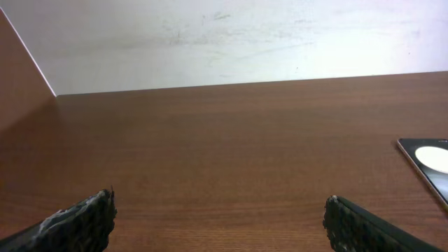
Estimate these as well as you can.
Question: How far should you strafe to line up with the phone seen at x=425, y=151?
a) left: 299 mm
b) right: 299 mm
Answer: b

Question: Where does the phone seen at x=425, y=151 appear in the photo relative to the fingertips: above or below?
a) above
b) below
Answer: a

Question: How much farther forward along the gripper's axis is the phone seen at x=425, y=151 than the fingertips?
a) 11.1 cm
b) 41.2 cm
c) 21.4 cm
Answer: c

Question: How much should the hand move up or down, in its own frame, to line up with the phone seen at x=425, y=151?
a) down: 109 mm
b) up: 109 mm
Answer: a

